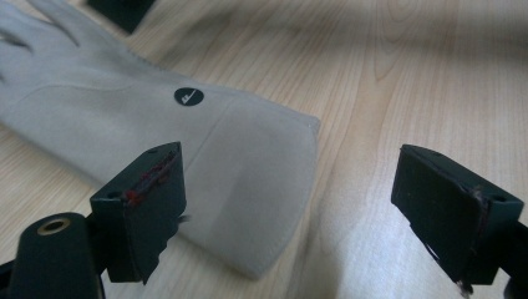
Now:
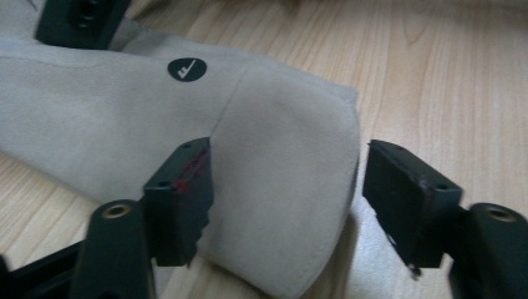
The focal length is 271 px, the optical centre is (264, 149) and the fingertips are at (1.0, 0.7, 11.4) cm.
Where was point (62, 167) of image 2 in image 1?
[96, 168]
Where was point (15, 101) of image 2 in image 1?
[62, 117]
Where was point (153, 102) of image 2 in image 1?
[162, 121]
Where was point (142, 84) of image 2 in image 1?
[154, 106]
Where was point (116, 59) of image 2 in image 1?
[135, 86]
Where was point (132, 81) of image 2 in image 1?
[147, 103]
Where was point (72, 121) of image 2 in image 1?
[102, 132]
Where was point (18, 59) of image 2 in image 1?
[63, 86]
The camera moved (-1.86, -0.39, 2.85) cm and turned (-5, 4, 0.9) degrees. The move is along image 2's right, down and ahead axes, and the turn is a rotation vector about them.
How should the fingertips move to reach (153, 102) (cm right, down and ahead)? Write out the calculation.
In image 1: (162, 121)
Lens distortion: small
Without the rotation = (162, 121) rotated by (5, -4, -0.9) degrees = (138, 97)
Parallax in x = 138 - 153 = -15 px
Pixels from centre = 138 - 264 = -126 px
Depth = (focal length × move right - pixels from centre × move ahead) / parallax = (271 × (-1.86) - (-126) × 2.85) / (-15) = (-504.06 - (-359.1)) / (-15) = -144.96 / (-15) = 9.7 cm
Right of the camera = (x - centre x) × depth / focal length = (153 - 264) × 9.7 / 271 = -4.0 cm
Down from the camera = (y - centre y) × depth / focal length = (102 - 149) × 9.7 / 271 = -1.7 cm
Offset = (right, down, depth) - fingertips = (-4.0, -1.7, 9.7) - (1.0, 0.7, 11.4) = (-5.0, -2.4, -1.7) cm
Between the fingers? no
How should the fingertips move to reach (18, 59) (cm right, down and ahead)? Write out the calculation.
In image 1: (63, 86)
Lens distortion: small
Without the rotation = (63, 86) rotated by (5, -4, -0.9) degrees = (25, 60)
Parallax in x = 25 - 18 = 7 px, too small to triangulate
Depth by eye ≈ 9.7 cm
Right of the camera = (x - centre x) × depth / focal length = (18 - 264) × 9.7 / 271 = -8.8 cm
Down from the camera = (y - centre y) × depth / focal length = (59 - 149) × 9.7 / 271 = -3.2 cm
Offset = (right, down, depth) - fingertips = (-8.8, -3.2, 9.7) - (1.0, 0.7, 11.4) = (-9.8, -3.9, -1.7) cm
Between the fingers? no
